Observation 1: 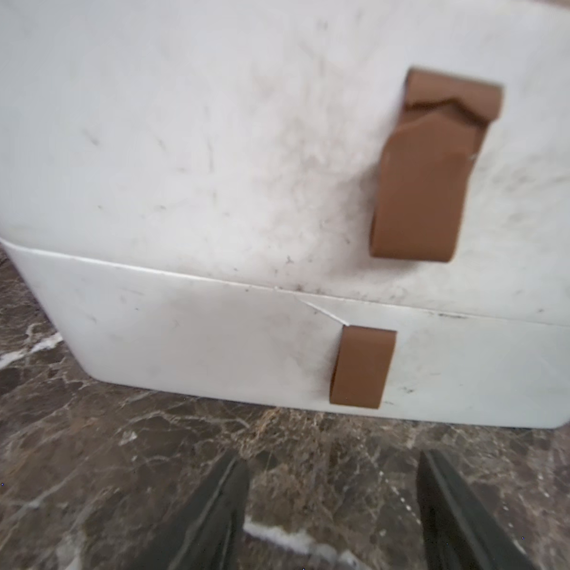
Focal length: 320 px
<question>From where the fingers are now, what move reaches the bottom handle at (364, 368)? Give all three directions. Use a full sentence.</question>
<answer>Along the gripper's own axes, the bottom handle at (364, 368) is offset from the fingertips by 1.2 cm right, 0.6 cm up and 3.3 cm forward.</answer>
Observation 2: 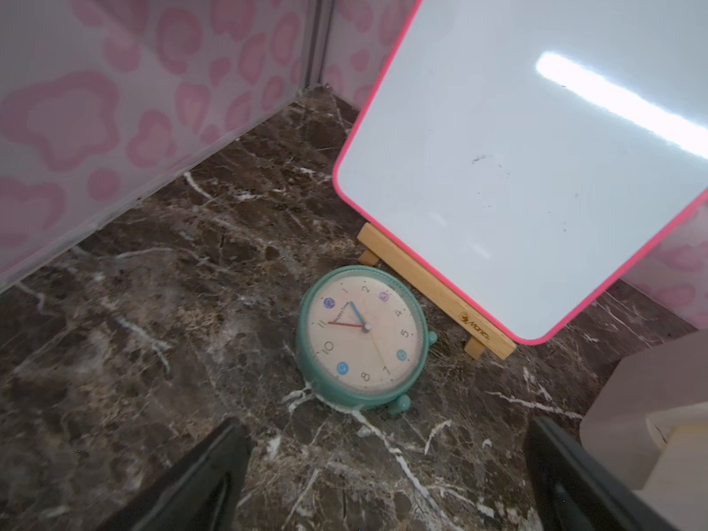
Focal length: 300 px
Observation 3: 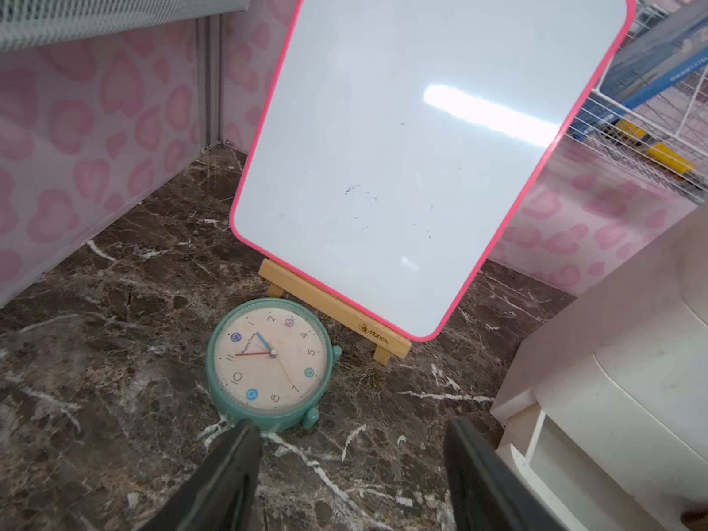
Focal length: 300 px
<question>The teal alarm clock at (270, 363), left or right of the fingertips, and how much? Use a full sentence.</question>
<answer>The lateral move that lines the hand up with the teal alarm clock at (270, 363) is 8.3 cm left.</answer>
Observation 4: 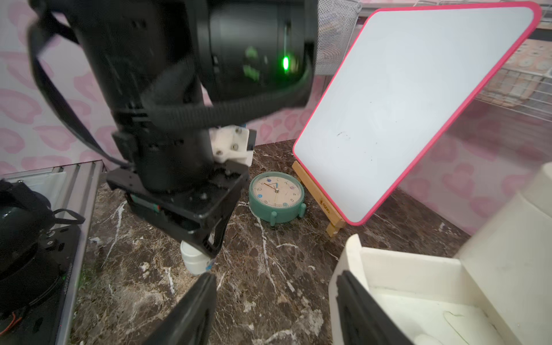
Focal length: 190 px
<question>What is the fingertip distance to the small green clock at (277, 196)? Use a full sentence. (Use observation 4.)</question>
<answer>The separation between the fingertips and the small green clock at (277, 196) measures 32.6 cm.</answer>
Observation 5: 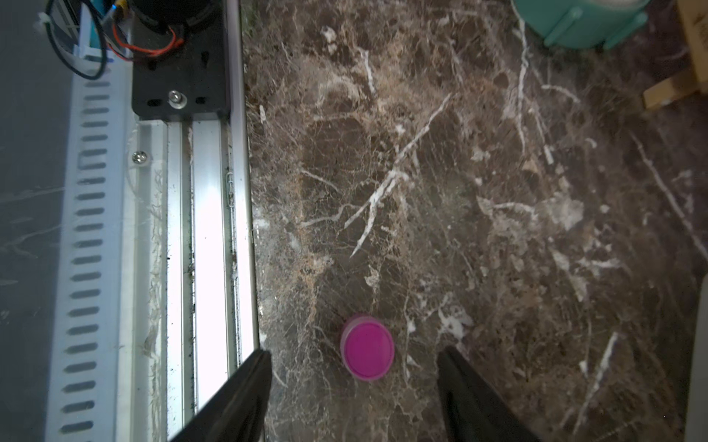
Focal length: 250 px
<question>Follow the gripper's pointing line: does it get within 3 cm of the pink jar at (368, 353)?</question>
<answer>No.</answer>
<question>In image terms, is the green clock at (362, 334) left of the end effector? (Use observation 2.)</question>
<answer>Yes.</answer>
